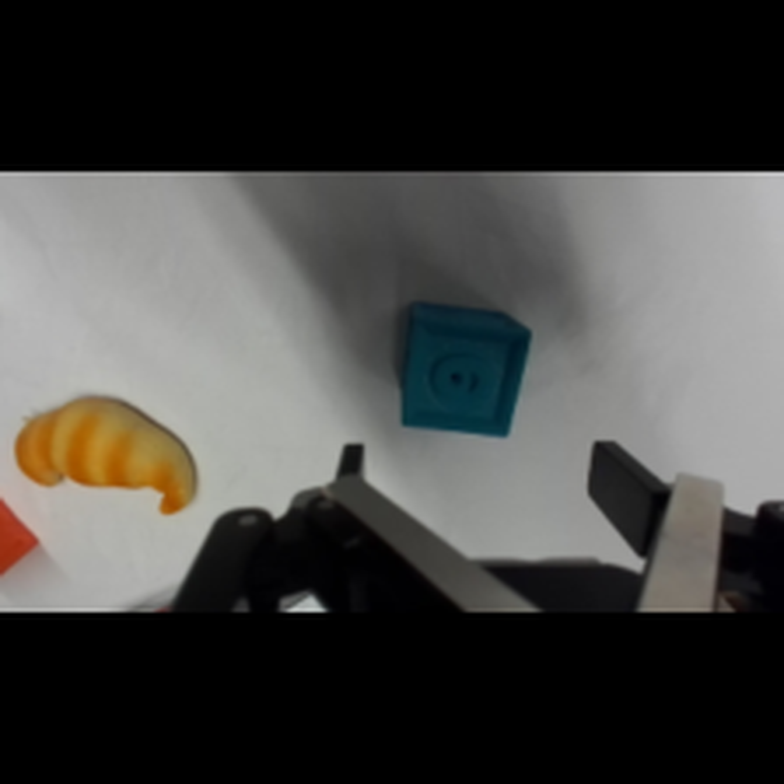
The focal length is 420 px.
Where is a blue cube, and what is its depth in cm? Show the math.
Pixel: (463, 369)
Edges: (404, 363), (519, 376)
Size in pixels = sqrt((519 - 404)^2 + (376 - 363)^2) = 116 px
Physical size: about 5.3 cm
Distance = focal length * physical size / size in pixels = 420 * 5.3 / 116 = 19.2 cm
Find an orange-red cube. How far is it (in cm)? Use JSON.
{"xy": [12, 537], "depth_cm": 28.5}
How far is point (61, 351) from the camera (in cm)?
25.3
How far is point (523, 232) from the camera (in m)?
0.23
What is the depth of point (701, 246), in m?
0.23
